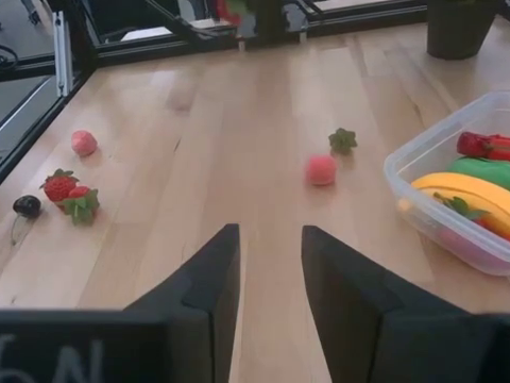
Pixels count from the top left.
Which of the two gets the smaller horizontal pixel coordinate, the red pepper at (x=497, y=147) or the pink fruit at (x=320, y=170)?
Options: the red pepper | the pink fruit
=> the pink fruit
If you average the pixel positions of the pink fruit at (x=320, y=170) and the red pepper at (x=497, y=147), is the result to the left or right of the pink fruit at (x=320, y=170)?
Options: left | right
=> right
